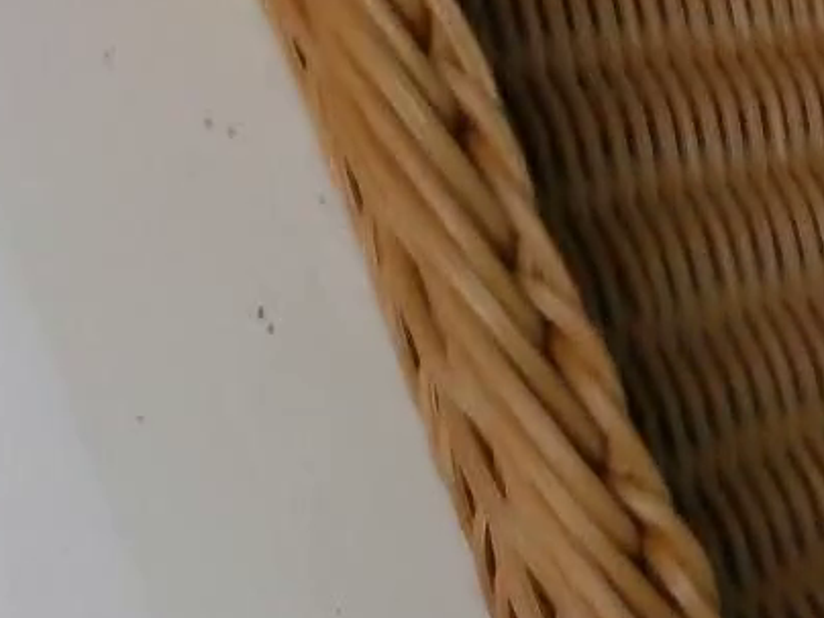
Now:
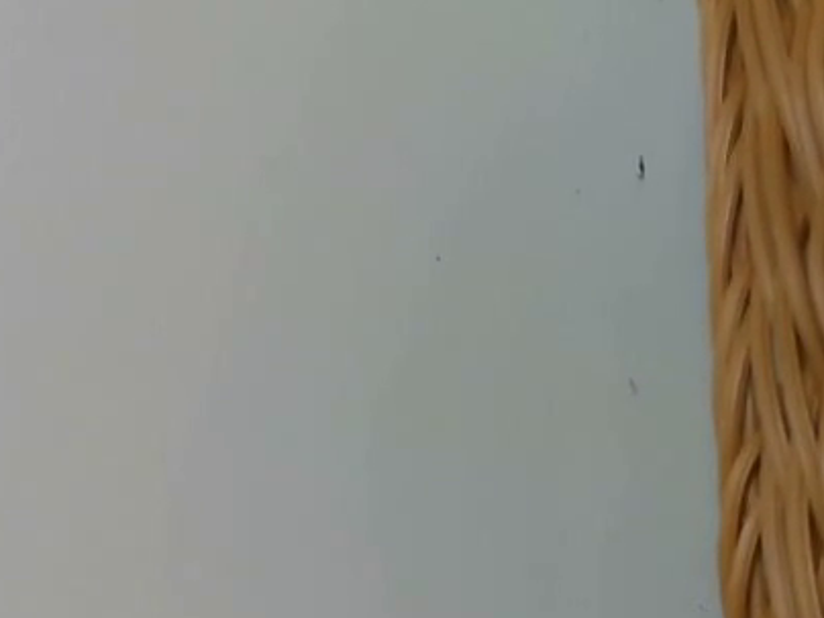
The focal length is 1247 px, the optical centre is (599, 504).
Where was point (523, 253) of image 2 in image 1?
out of view
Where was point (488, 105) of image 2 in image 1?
out of view
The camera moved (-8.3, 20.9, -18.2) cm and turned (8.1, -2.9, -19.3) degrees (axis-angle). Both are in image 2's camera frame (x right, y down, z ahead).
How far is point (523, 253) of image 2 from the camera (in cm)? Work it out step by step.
Match in image 1: out of view, so can't triangulate
Estimated depth ≈ 30.4 cm
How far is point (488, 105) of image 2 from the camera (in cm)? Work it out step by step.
Match in image 1: out of view, so can't triangulate
Estimated depth ≈ 30.5 cm
